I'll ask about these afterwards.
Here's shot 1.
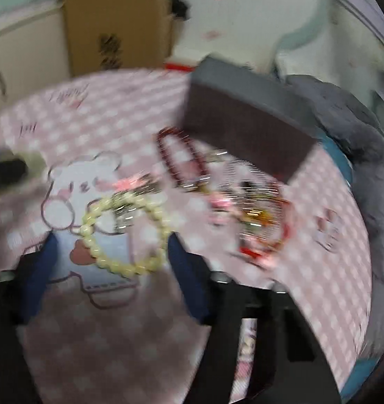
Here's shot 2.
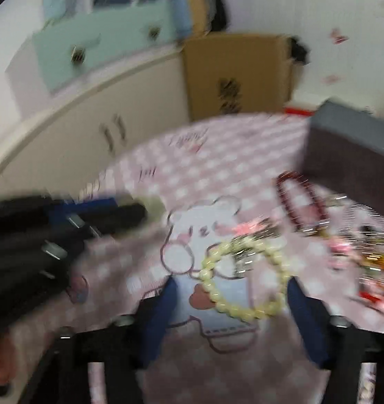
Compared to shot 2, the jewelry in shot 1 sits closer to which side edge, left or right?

left

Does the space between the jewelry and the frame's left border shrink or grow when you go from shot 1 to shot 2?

grow

